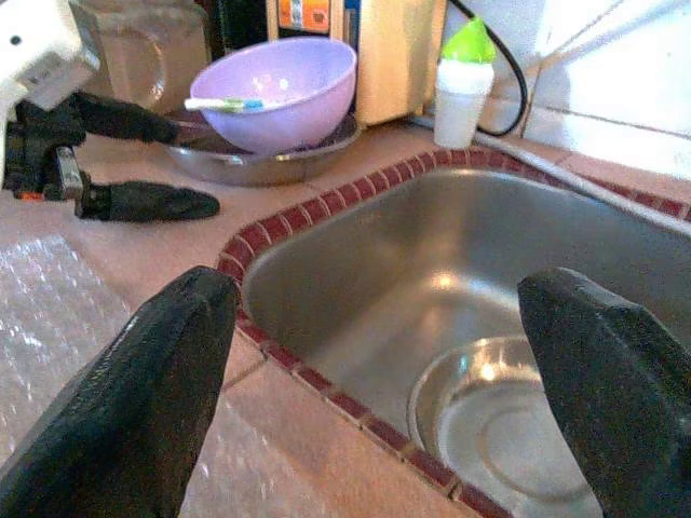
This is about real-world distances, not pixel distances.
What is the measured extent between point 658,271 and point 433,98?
11.90 inches

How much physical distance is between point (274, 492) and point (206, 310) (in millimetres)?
93

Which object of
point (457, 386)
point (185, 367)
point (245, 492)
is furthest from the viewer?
point (457, 386)

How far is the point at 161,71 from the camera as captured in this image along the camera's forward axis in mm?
432

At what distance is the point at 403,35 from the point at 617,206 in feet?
0.823

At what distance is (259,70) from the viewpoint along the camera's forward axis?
16.46 inches

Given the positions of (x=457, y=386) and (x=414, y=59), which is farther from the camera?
(x=414, y=59)

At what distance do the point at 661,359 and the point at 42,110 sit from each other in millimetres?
274

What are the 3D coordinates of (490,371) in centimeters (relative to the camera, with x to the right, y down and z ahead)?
(10.9, 9.0, 32.5)

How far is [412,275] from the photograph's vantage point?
1.476ft

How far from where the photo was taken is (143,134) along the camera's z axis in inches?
12.68

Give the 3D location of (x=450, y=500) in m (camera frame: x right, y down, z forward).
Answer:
(0.035, 0.084, 0.145)

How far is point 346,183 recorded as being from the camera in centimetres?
36.7

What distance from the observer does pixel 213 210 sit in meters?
0.299

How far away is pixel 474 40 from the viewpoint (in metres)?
0.393

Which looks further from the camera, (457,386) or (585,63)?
(585,63)

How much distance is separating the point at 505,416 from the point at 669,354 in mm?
261

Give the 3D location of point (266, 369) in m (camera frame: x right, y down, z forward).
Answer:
(-0.035, 0.051, 0.188)

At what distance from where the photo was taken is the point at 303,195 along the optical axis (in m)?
0.340

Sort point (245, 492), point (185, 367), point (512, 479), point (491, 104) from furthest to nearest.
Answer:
1. point (491, 104)
2. point (512, 479)
3. point (245, 492)
4. point (185, 367)

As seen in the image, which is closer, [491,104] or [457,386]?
[457,386]

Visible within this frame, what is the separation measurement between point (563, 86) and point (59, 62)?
443mm

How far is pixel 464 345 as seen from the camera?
33.2cm
